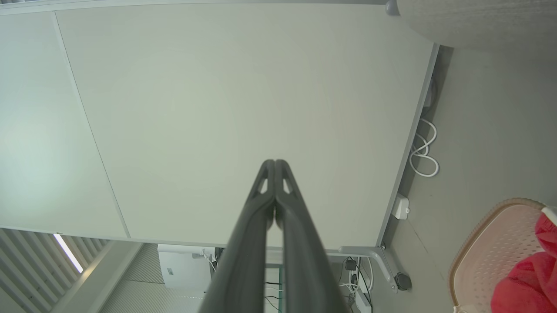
In terms of distance to the camera, which is greater: the surface at (405, 37) or the surface at (396, 280)?
A) the surface at (405, 37)
B) the surface at (396, 280)
B) the surface at (396, 280)

How far away from the viewer does the surface at (196, 128) sit?
A) 75.7 cm
B) 147.8 cm
C) 288.4 cm
D) 562.9 cm
A) 75.7 cm

From the camera's viewpoint, is the surface at (248, 79) closer in than the surface at (143, 178)?
A) Yes
B) No
A) Yes

Which of these two is further from the camera: the surface at (315, 83), the surface at (376, 160)?
A) the surface at (376, 160)
B) the surface at (315, 83)
A) the surface at (376, 160)

how far is the surface at (405, 37) from the surface at (376, 160) in real life
A) 40.5 cm
B) 9.1 cm
C) 19.2 cm
A) 40.5 cm

How distant is the surface at (396, 280) from the surface at (196, 128)?
A) 98.0 cm
B) 180.4 cm
C) 610.9 cm
D) 331.9 cm
A) 98.0 cm

